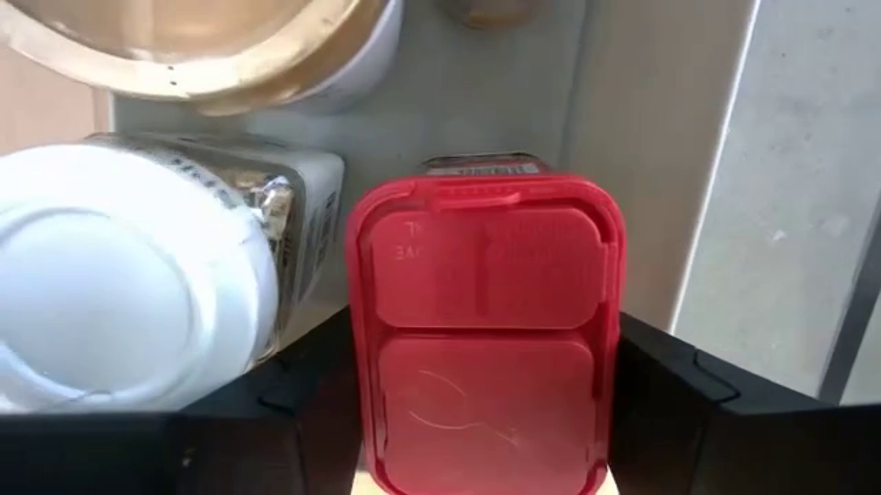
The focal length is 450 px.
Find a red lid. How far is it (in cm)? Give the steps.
Position in the image: (481, 343)
Edges: (353, 325), (620, 325)
Apparent size = 620 - 353 = 267 px
Real size ≈ 4.7 cm
Distance from the camera = focal length * real size / apparent size = 450 * 4.7 / 267 = 7.9 cm
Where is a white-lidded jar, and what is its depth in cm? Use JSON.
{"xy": [124, 275], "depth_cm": 6.4}
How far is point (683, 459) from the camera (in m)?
0.071
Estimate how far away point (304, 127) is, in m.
0.159
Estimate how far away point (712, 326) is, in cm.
20.2
